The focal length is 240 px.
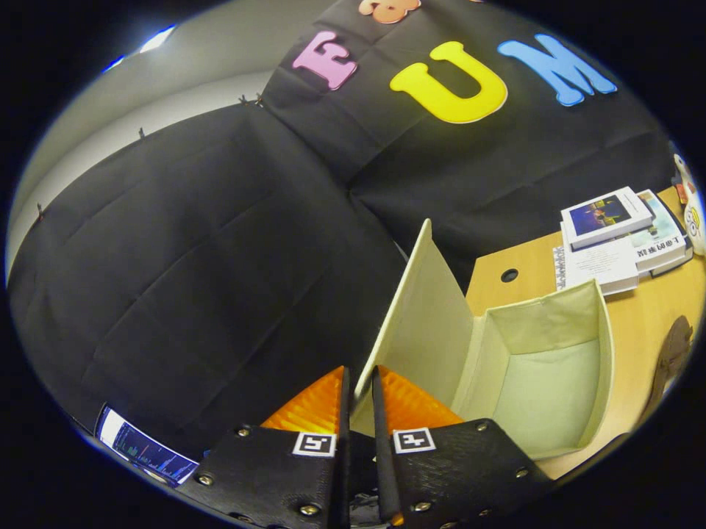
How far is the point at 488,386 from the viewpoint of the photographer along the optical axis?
0.30 m

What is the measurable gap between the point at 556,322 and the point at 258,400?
0.72 m

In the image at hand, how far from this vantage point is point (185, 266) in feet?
1.72

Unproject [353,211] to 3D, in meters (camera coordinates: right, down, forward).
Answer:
(0.001, -0.234, 0.916)

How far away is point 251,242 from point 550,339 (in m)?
0.77

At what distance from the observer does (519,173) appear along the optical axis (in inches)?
21.95

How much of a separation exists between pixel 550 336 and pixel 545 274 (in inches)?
10.63

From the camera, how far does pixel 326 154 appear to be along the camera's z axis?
89.7 centimetres

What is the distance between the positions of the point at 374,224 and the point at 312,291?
0.42m

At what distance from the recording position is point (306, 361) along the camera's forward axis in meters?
0.66

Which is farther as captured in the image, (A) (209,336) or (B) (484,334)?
(A) (209,336)

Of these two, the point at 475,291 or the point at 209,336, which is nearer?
the point at 209,336

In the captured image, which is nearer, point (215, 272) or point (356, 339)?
point (215, 272)

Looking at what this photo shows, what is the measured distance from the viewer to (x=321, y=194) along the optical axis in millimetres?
843

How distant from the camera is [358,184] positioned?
36.51 inches

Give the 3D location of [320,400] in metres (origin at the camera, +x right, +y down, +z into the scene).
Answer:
(-0.016, 0.075, 0.099)

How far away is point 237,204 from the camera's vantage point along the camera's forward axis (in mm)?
656
